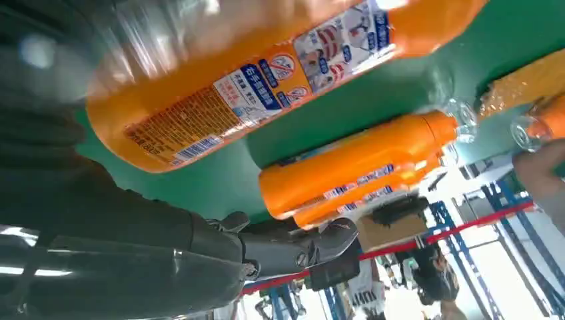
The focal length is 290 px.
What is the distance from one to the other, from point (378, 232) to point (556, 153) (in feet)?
1.789

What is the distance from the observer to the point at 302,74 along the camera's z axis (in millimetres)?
159

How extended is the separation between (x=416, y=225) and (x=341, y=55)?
3.279 feet

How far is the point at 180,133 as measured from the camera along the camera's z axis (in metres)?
0.172

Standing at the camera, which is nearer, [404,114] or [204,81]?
[204,81]

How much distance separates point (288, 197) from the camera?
0.387 metres

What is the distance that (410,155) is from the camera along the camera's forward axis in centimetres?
36.4

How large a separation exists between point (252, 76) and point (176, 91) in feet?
0.136

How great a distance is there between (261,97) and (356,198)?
360 mm

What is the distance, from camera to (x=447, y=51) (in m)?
0.281

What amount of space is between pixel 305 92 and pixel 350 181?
0.761 ft

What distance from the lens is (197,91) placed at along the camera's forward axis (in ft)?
0.508

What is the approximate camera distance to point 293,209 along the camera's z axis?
1.311 ft

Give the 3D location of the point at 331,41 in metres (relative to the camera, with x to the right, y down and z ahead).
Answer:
(0.025, -0.062, 0.148)

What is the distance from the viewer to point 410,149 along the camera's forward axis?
14.17 inches

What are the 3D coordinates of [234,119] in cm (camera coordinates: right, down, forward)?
(-2.9, -2.5, 17.2)

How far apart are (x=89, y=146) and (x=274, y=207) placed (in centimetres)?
22.3

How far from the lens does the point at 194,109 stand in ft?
0.532

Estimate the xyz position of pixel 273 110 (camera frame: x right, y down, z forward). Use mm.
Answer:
(-6, -31, 175)
